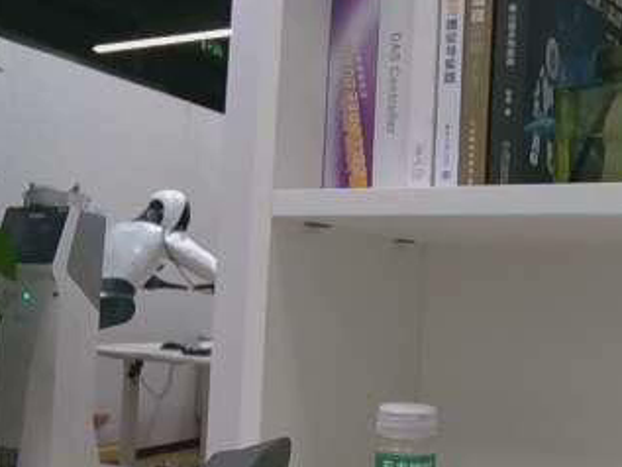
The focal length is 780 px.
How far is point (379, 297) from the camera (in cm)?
67.0
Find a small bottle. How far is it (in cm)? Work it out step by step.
Location: (405, 452)
Opposite edges: (375, 459), (436, 465)
Apparent span = √((436 − 375)² + (465 − 459)²) = 61 px
True span ≈ 4.0 cm
Distance from the camera = focal length × true span / apparent span = 780 × 4.0 / 61 = 51.1 cm
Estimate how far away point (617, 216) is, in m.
0.44
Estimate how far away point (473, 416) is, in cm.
71.4
